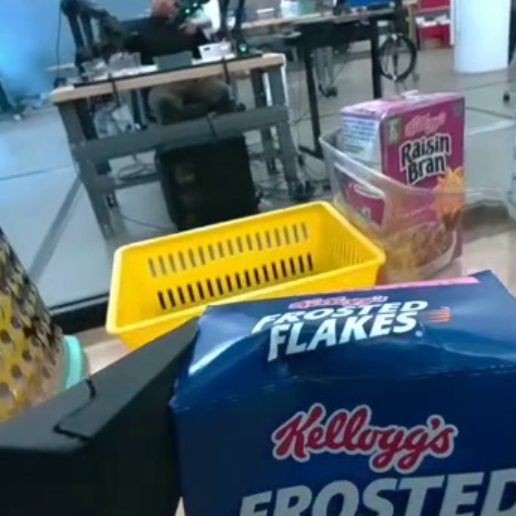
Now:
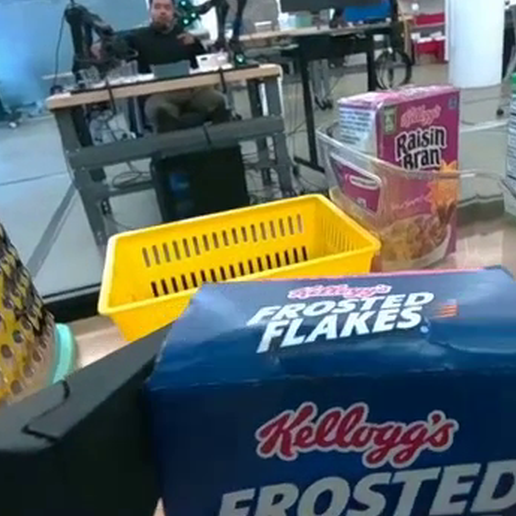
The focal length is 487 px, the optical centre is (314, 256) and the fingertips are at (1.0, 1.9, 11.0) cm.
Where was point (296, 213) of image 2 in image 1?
[301, 221]
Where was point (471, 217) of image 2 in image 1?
[477, 220]
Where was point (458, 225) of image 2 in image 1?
[464, 228]
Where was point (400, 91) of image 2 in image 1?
[404, 100]
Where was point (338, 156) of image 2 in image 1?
[342, 167]
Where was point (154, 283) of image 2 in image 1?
[161, 293]
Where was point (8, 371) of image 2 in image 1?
[19, 391]
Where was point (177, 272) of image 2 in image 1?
[183, 282]
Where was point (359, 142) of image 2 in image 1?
[363, 152]
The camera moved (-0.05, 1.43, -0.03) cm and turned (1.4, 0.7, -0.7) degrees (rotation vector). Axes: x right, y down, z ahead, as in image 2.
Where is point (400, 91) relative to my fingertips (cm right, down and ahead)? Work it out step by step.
In image 1: (404, 100)
Lens distortion: small
Corrected for the turn = (404, 100) rotated by (-1.4, -0.7, 0.7) degrees = (399, 114)
Parallax in y = 114 − 91 = 23 px
Pixels from centre = 114 − 256 = -142 px
Depth = (focal length × move down − pixels from centre × move ahead) / parallax = (487 × 1.43 − (-142) × (-0.03)) / 23 = (696.41 − 4.26) / 23 = 692.15 / 23 = 30.1 cm
Right of the camera = (x − centre x) × depth / focal length = (400 − 314) × 30.1 / 487 = 5.3 cm
Down from the camera = (y − centre y) × depth / focal length = (91 − 256) × 30.1 / 487 = -10.2 cm
Offset = (right, down, depth) − fingertips = (5.3, -10.2, 30.1) − (1.0, 1.9, 11.0) = (4.3, -12.1, 19.1) cm
If I closed now, would that point be between the fingertips? no
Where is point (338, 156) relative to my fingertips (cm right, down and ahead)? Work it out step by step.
In image 1: (342, 167)
Lens distortion: small
Corrected for the turn = (342, 167) rotated by (-1.4, -0.7, 0.7) degrees = (337, 180)
Parallax in y = 180 − 156 = 24 px
Pixels from centre = 180 − 256 = -76 px
Depth = (focal length × move down − pixels from centre × move ahead) / parallax = (487 × 1.43 − (-76) × (-0.03)) / 24 = (696.41 − 2.28) / 24 = 694.13 / 24 = 28.9 cm
Right of the camera = (x − centre x) × depth / focal length = (338 − 314) × 28.9 / 487 = 1.4 cm
Down from the camera = (y − centre y) × depth / focal length = (156 − 256) × 28.9 / 487 = -5.9 cm
Offset = (right, down, depth) − fingertips = (1.4, -5.9, 28.9) − (1.0, 1.9, 11.0) = (0.4, -7.8, 17.9) cm
If I closed now, would that point be between the fingertips? no
